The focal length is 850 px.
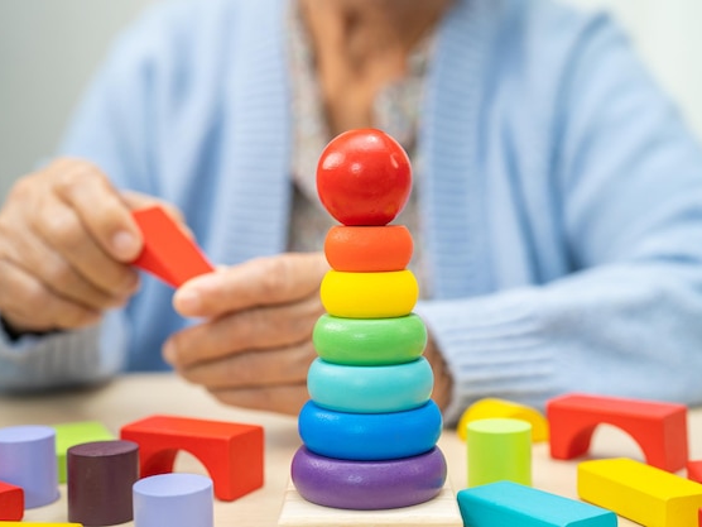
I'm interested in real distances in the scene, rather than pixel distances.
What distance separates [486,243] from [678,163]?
26cm

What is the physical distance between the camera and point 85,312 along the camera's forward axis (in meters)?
0.84

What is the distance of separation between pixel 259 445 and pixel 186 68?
2.71ft

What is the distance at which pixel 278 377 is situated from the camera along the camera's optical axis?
71cm

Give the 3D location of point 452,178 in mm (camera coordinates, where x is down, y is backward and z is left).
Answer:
(-111, -1119, -134)

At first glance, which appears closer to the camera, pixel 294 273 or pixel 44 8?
pixel 294 273

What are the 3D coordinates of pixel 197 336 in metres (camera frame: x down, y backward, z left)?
(0.06, -0.71, 0.13)

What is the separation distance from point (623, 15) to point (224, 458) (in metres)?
1.35

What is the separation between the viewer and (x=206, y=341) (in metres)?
0.71

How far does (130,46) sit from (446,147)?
516 mm

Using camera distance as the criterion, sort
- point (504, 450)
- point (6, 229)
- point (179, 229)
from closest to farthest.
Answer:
point (504, 450)
point (179, 229)
point (6, 229)

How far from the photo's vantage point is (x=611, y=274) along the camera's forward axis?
858 millimetres

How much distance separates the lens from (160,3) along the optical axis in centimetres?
171

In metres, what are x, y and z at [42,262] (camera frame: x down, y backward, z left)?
(0.00, -0.80, 0.29)

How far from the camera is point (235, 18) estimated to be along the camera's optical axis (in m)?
1.26

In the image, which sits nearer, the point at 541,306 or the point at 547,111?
the point at 541,306

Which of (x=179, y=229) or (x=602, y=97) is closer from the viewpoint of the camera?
(x=179, y=229)

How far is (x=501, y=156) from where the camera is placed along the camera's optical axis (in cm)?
114

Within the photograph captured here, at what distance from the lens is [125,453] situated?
1.61 ft

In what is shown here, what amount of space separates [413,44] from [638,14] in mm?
615

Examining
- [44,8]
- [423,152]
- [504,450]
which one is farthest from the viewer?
[44,8]

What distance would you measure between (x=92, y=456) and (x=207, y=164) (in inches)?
30.2

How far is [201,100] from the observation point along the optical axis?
1201 mm
